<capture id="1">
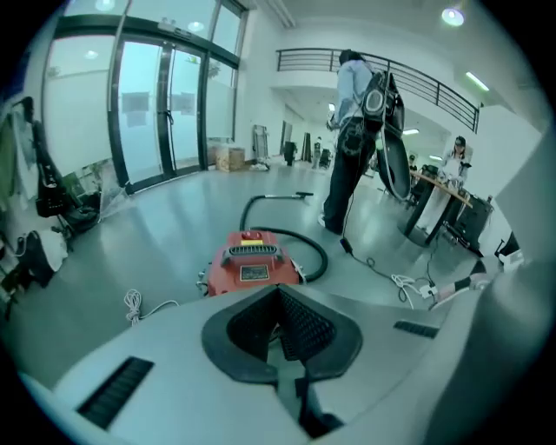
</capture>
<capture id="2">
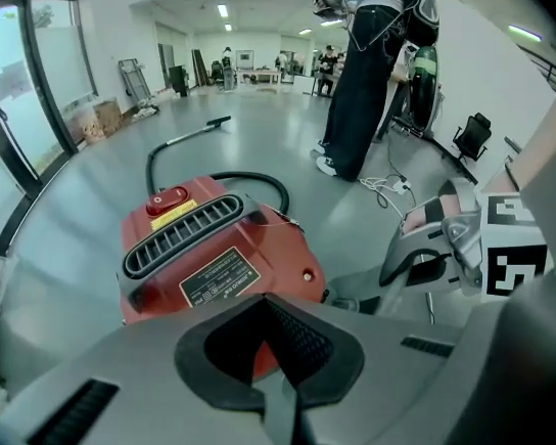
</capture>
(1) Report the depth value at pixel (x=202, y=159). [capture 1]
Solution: About 7.8 ft
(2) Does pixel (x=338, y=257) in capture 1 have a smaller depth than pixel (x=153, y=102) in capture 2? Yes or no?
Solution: Yes
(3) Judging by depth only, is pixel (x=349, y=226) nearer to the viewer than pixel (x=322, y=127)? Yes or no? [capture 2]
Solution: Yes
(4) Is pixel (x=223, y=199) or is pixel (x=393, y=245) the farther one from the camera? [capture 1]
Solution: Pixel (x=223, y=199)
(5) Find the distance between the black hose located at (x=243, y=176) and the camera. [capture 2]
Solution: About 2.7 ft
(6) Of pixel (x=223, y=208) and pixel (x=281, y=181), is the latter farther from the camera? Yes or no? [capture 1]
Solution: Yes
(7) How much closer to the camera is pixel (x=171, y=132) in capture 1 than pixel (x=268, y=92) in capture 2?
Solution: 3.5 ft
